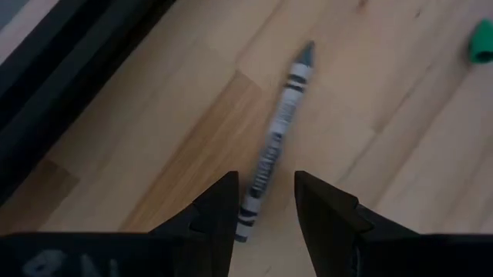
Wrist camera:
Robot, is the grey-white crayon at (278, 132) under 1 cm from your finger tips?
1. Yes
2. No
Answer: 2
